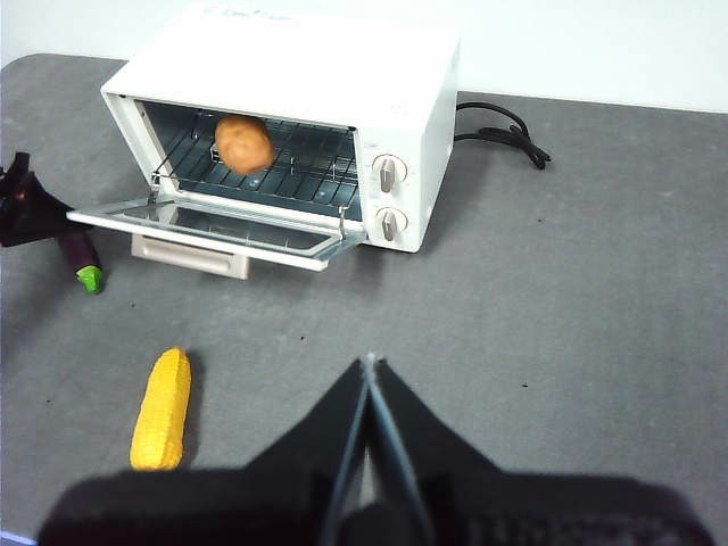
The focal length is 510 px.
Which one is farther, camera-wise: pixel (180, 445) or pixel (428, 43)?
=> pixel (428, 43)
Tell me how far into the scene the oven at (400, 102) sits, measured from the camera.
=> 51.4 cm
Depth to pixel (60, 325), please.
=> 60.8 cm
What's the range from the camera to pixel (6, 374)?
=> 57.0 cm
What is the direct line distance between the oven at (400, 102) and pixel (91, 48)?
=> 79.8 cm
Of pixel (91, 48) and pixel (664, 272), which sits deeper in the scene?
=> pixel (91, 48)
At what distance from the camera does pixel (189, 330) appear?
=> 59.7 cm
